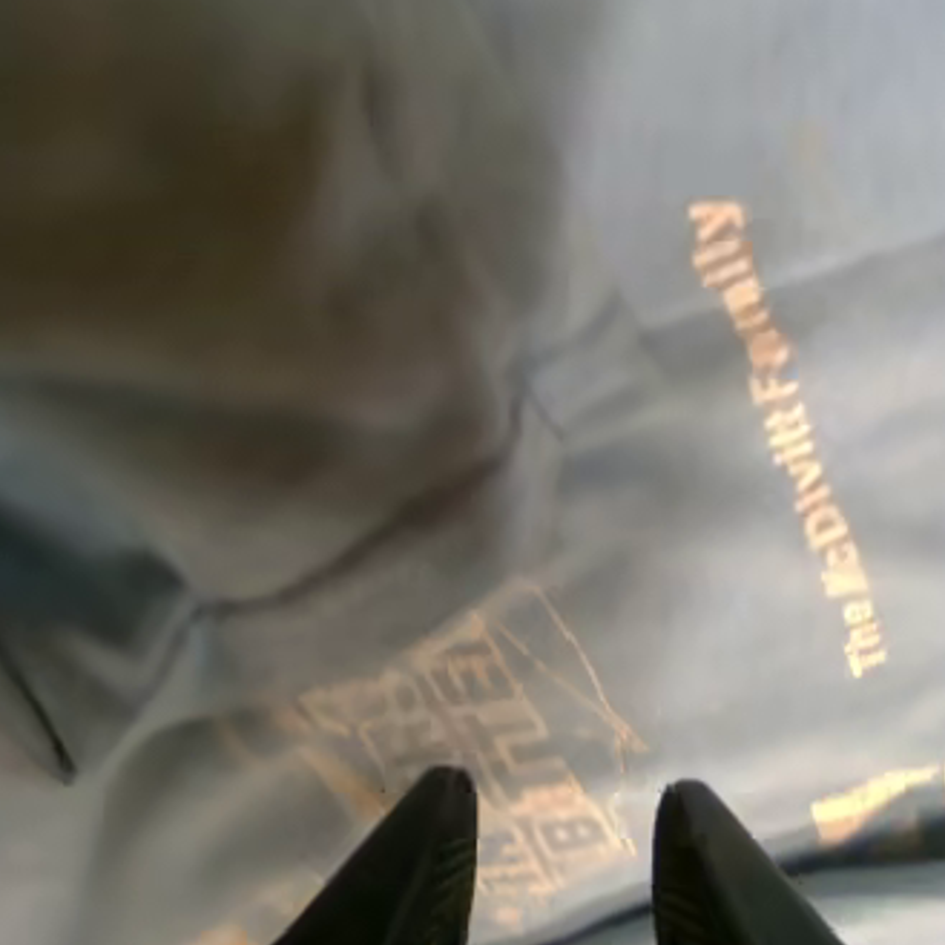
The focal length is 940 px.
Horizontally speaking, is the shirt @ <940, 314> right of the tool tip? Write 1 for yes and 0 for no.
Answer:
1
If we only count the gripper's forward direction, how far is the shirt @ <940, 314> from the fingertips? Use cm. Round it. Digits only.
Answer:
7
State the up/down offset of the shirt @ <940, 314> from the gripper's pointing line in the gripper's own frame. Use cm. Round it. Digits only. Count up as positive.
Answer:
3
